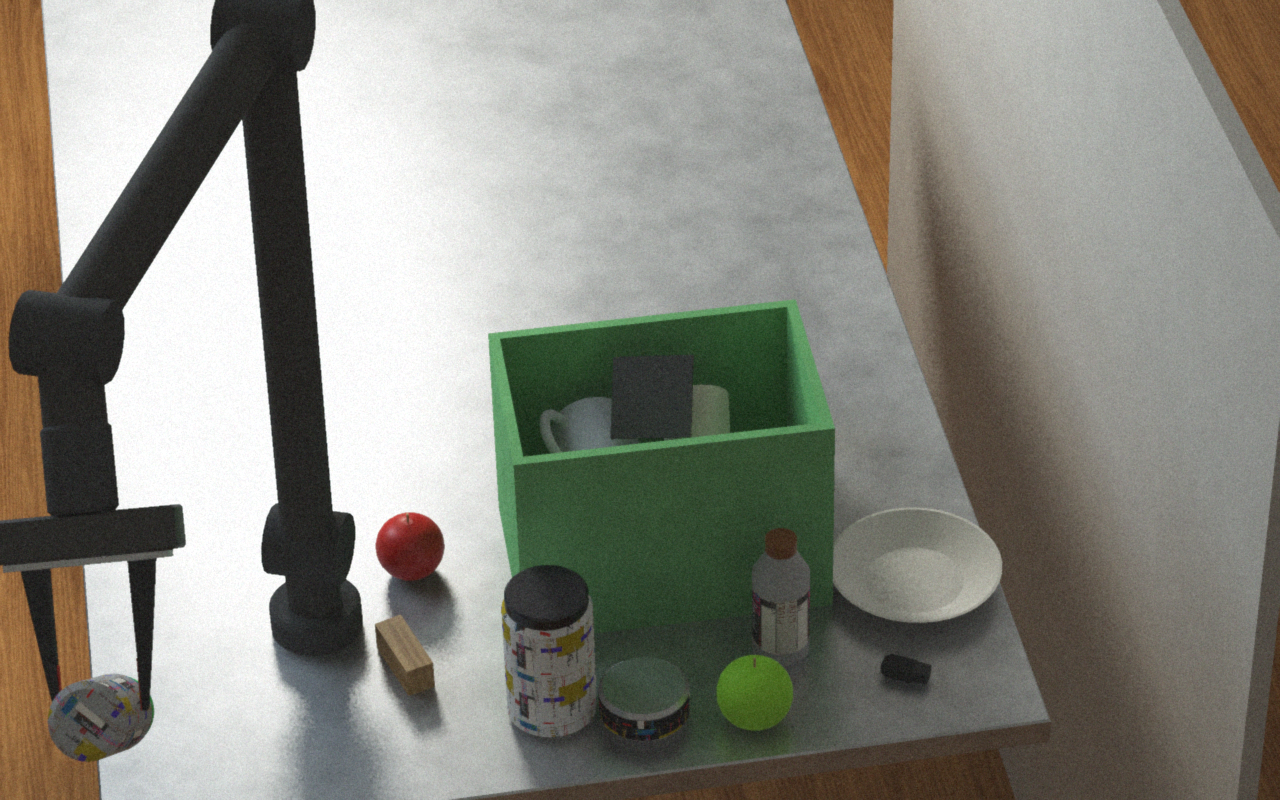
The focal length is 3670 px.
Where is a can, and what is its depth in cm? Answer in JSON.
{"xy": [644, 699], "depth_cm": 338.5}
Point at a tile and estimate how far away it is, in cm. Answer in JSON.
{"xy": [652, 397], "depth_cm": 348.7}
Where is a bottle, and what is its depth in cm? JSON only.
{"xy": [781, 600], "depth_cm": 341.4}
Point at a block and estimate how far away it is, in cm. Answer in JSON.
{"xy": [404, 655], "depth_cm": 344.5}
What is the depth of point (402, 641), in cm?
346.0
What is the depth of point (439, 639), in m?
3.51
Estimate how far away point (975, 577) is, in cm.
354.4
